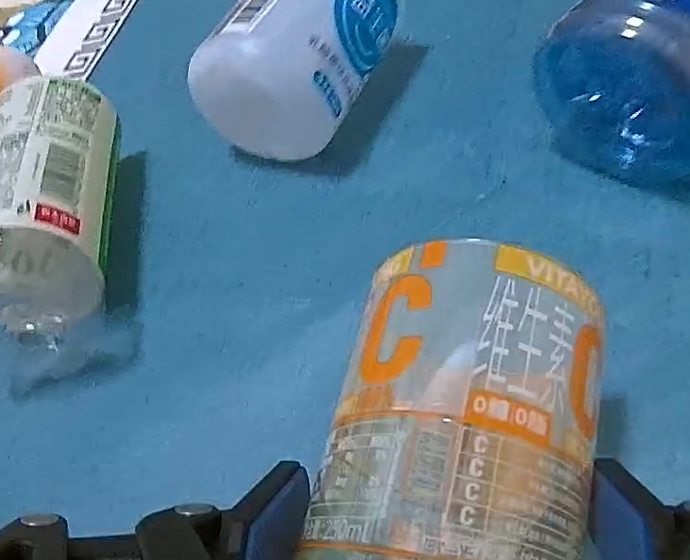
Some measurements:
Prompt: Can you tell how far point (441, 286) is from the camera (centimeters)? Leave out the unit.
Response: 13.2

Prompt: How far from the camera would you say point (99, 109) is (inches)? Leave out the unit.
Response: 10.5

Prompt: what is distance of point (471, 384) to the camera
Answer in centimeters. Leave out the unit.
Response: 12.0

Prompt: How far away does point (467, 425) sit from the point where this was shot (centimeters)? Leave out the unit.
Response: 11.7

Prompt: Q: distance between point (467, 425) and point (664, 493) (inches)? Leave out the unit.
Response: 3.4

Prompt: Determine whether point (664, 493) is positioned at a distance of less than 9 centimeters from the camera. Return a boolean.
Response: false

